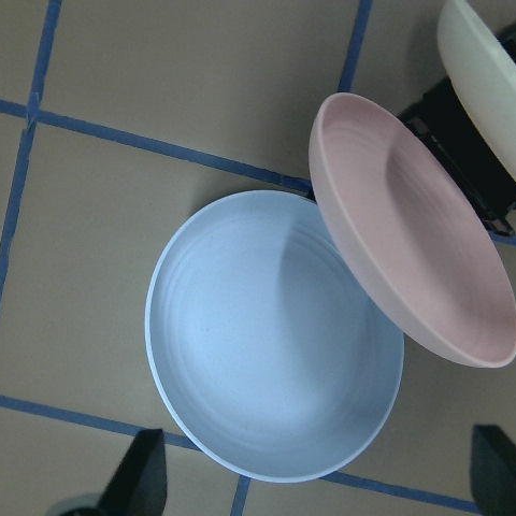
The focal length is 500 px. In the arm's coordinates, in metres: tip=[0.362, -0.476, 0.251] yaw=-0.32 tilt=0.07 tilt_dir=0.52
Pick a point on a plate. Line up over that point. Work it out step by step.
Plate: at (276, 357)
Going straight down, the gripper lands at: (281, 316)
Gap right in the picture ≈ -0.004 m
Gap up in the picture ≈ -0.030 m
Picture right, in the arm's axes = (cos(yaw), sin(yaw)) = (cos(-0.32), sin(-0.32)) = (0.949, -0.315)
Picture up, in the arm's axes = (-sin(yaw), cos(yaw)) = (0.315, 0.949)
Move = gap right × picture right + gap up × picture up = -0.004 × (0.949, -0.315) + (-0.030) × (0.315, 0.949) = (-0.013, -0.027) m
Goal = tip + move = (0.362, -0.476) + (-0.013, -0.027) = (0.349, -0.503) m
Length of the move = √((-0.013)² + (-0.027)²) = 0.030 m
Lined up before the move (within 0.02 m)? 0.030 ≥ 0.02, so no
